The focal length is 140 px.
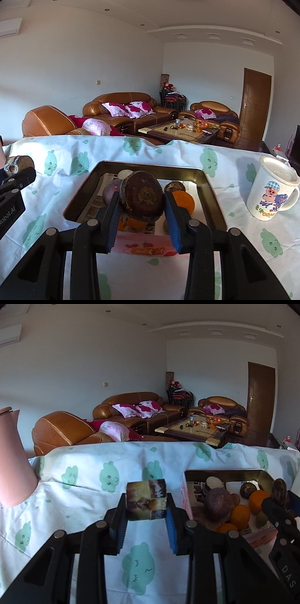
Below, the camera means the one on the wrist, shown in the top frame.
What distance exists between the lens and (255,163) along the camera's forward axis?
0.286m

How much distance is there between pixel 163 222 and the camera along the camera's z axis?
189 millimetres

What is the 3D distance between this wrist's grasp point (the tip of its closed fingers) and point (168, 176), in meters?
0.148

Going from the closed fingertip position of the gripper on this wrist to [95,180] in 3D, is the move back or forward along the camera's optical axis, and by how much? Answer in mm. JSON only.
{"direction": "forward", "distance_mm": 117}

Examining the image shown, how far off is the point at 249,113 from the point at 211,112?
1.400 meters

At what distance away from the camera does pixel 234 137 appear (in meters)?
2.818

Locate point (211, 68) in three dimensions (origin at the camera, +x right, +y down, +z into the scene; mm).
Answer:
(1861, -2442, 3436)

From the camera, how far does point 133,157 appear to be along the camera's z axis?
28.3cm

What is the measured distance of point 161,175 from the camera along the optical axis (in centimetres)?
26.9

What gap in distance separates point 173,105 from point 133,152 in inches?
152.99

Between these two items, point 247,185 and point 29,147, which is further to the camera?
point 29,147

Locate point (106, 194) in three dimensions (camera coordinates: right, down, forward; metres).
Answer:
(-0.061, 0.063, 0.186)

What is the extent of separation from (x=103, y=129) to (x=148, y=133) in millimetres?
555

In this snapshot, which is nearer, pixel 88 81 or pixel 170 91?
pixel 88 81

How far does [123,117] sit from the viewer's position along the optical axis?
2258 mm

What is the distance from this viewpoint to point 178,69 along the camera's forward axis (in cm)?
395.8

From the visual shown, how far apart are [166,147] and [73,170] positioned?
0.212 meters

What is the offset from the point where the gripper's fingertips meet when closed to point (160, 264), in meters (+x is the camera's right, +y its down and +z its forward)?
(0.021, 0.092, 0.003)

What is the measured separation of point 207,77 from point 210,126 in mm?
2456

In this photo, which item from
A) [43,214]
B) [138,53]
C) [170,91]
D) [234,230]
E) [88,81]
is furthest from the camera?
[170,91]

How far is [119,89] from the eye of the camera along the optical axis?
3025 mm

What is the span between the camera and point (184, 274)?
4.52 inches

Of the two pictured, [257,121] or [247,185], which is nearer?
[247,185]

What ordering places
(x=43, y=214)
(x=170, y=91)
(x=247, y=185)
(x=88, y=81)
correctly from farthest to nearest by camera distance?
(x=170, y=91)
(x=88, y=81)
(x=247, y=185)
(x=43, y=214)

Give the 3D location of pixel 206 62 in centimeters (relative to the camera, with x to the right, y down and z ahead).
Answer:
(172.9, -265.9, 344.4)

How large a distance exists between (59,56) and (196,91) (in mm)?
3721

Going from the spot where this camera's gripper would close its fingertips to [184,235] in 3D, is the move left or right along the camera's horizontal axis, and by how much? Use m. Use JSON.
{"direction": "right", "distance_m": 0.026}
